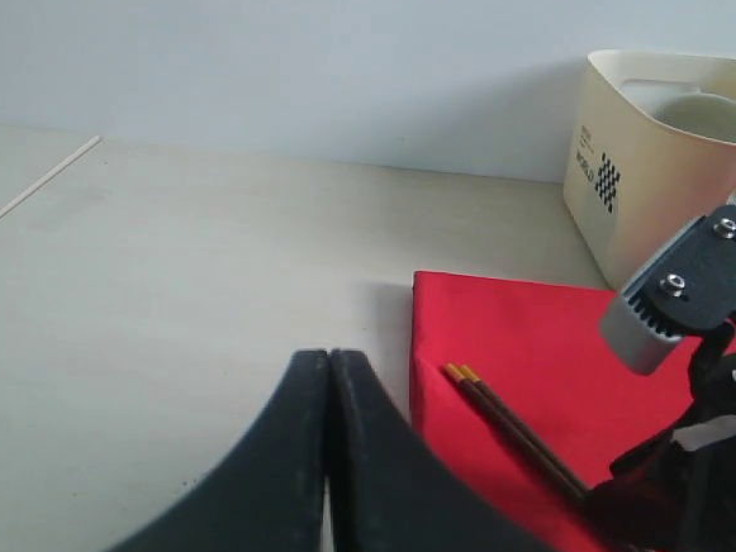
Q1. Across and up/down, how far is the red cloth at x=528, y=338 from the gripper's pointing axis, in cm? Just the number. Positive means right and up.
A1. 13.6, -14.9

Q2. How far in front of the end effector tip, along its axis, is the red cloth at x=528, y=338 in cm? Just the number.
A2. 27.5

